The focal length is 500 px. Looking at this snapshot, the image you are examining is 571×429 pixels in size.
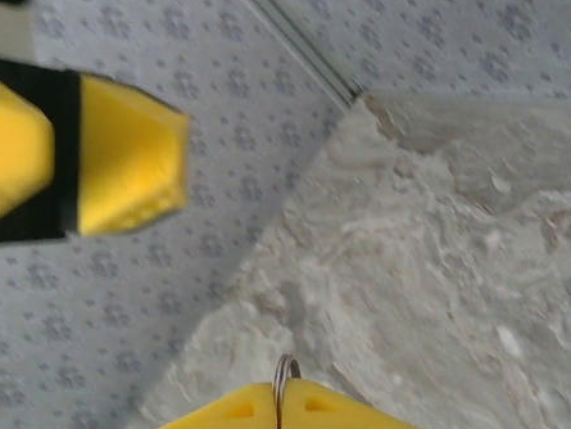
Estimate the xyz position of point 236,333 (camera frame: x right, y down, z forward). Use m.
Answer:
(-0.070, 0.168, 0.709)

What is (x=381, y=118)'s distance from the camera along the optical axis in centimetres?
76.2

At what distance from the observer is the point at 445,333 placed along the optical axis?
49.1 cm

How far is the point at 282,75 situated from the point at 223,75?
0.106m

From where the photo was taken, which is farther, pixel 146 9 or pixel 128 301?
pixel 128 301

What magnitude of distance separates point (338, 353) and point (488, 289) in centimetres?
17.9

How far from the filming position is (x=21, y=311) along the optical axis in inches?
27.63

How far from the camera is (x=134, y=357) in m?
0.809

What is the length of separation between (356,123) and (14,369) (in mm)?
633

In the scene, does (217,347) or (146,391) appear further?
(146,391)

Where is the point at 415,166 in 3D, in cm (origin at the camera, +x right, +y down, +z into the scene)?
(16.7, -6.2, 65.4)

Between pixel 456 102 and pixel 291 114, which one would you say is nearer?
pixel 456 102

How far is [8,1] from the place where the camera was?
0.577ft

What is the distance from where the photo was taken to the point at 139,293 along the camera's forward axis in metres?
0.789

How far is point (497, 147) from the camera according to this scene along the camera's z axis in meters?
0.579

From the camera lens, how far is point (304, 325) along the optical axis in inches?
24.66

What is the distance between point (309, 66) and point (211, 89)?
18.0 cm

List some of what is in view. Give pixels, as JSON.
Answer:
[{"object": "keyring", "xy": [285, 367]}]
